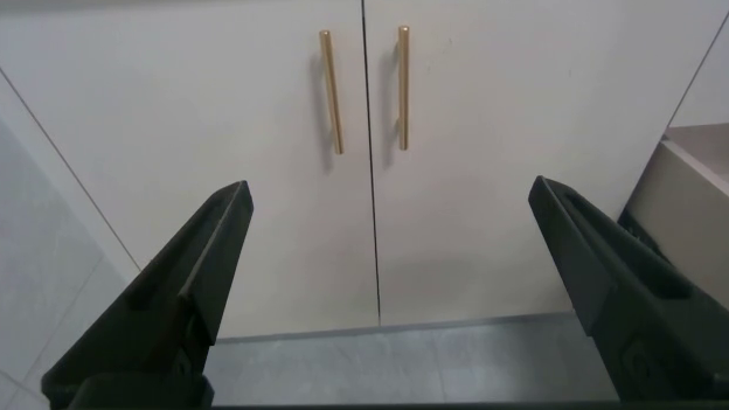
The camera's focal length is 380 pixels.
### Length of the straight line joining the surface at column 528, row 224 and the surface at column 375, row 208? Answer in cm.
25.5 cm

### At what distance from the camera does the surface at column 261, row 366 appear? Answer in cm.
80.6 cm

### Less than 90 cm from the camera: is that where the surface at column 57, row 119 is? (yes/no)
yes

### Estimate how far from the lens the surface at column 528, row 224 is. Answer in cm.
60.5 cm

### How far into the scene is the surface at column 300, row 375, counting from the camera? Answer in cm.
79.0 cm

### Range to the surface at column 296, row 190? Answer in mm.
524 mm

